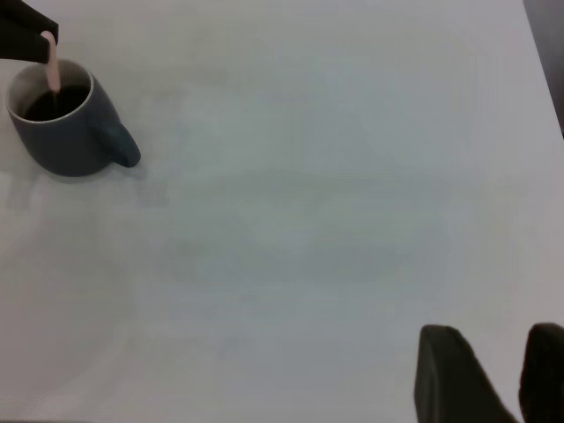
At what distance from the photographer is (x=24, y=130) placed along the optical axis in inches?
20.09

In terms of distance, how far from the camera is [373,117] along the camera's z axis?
0.616 meters

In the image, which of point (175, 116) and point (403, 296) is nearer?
point (403, 296)

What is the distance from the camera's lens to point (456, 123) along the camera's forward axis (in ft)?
2.014

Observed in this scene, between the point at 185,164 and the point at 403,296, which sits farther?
the point at 185,164

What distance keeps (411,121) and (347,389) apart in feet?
1.025

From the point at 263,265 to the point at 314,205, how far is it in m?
0.086

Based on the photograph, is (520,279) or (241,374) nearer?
(241,374)

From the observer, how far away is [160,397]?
1.504 ft

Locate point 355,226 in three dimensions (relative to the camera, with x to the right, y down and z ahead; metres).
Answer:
(0.080, 0.011, 0.545)

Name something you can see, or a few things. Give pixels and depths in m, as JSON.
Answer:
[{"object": "grey cup", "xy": [65, 133], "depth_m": 0.504}]

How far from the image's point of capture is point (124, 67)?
64.5cm

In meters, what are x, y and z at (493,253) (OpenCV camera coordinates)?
(0.214, 0.037, 0.534)

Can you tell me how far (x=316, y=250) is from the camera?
531 mm

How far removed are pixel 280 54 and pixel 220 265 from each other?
0.957 ft

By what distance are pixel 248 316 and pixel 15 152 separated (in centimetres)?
31.3

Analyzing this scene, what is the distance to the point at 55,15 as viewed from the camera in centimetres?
68.5

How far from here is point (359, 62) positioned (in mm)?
659
